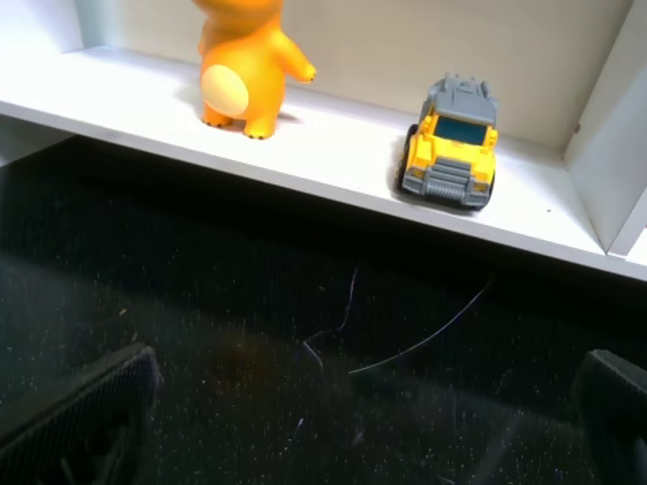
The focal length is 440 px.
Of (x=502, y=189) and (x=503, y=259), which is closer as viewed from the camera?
(x=502, y=189)

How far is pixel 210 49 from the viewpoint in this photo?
320 millimetres

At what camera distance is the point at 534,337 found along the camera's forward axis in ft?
1.10

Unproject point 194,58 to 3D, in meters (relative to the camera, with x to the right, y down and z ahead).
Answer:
(-0.144, -0.207, 0.497)

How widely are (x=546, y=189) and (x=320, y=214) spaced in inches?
8.25

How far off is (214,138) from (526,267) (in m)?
0.31

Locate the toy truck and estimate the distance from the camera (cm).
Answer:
[454,140], 27.3 cm

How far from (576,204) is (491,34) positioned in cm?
17.7

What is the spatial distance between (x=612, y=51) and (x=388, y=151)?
0.685 feet

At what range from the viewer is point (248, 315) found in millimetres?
318

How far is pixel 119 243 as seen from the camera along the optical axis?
0.37 metres

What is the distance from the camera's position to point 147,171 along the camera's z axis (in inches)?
18.63

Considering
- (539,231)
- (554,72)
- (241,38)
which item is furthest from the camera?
(554,72)

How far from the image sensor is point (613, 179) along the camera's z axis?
296 mm

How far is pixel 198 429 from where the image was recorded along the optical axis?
0.796 feet

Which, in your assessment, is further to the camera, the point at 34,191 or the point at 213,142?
the point at 34,191

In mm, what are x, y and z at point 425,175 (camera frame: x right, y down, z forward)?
(64, -42, 271)

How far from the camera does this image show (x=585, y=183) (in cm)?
34.3
